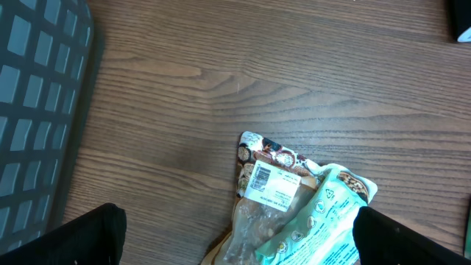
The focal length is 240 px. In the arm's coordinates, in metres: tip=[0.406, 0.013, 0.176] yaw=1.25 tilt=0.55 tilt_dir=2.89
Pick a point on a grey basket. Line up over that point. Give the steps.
Grey basket: pixel (37, 110)
Going straight down, the gripper lands at: (241, 179)
Error right in the image: about -0.170 m
Error up in the image: about 0.059 m
Image right, in the arm's axes = (cos(yaw), sin(yaw)) = (cos(1.25), sin(1.25)) = (0.315, 0.949)
Image up, in the arm's axes = (-sin(yaw), cos(yaw)) = (-0.949, 0.315)
Move = error right * image right + error up * image up = -0.170 * (0.315, 0.949) + 0.059 * (-0.949, 0.315) = (-0.110, -0.143) m
Target = tip + move = (0.406, 0.013) + (-0.110, -0.143) = (0.296, -0.130) m
Distance to move = sqrt((-0.110)^2 + (-0.143)^2) = 0.180 m
Lined up before moving (within 0.02 m)? 0.180 >= 0.02, so no
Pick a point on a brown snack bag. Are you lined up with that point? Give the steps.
Brown snack bag: pixel (266, 154)
Going straight down, the gripper lands at: (241, 179)
Error right in the image: about 0.025 m
Error up in the image: about 0.026 m
Image right, in the arm's axes = (cos(yaw), sin(yaw)) = (cos(1.25), sin(1.25)) = (0.315, 0.949)
Image up, in the arm's axes = (-sin(yaw), cos(yaw)) = (-0.949, 0.315)
Move = error right * image right + error up * image up = 0.025 * (0.315, 0.949) + 0.026 * (-0.949, 0.315) = (-0.017, 0.032) m
Target = tip + move = (0.406, 0.013) + (-0.017, 0.032) = (0.389, 0.045) m
Distance to move = sqrt((-0.017)^2 + 0.032^2) = 0.036 m
Lined up (within 0.02 m)? 0.036 >= 0.02, so no
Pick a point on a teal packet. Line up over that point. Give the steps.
Teal packet: pixel (323, 220)
Going straight down, the gripper lands at: (241, 179)
Error right in the image: about 0.078 m
Error up in the image: about -0.035 m
Image right, in the arm's axes = (cos(yaw), sin(yaw)) = (cos(1.25), sin(1.25)) = (0.315, 0.949)
Image up, in the arm's axes = (-sin(yaw), cos(yaw)) = (-0.949, 0.315)
Move = error right * image right + error up * image up = 0.078 * (0.315, 0.949) + (-0.035) * (-0.949, 0.315) = (0.058, 0.063) m
Target = tip + move = (0.406, 0.013) + (0.058, 0.063) = (0.464, 0.076) m
Distance to move = sqrt(0.058^2 + 0.063^2) = 0.086 m
Lined up before moving (within 0.02 m)? 0.086 >= 0.02, so no
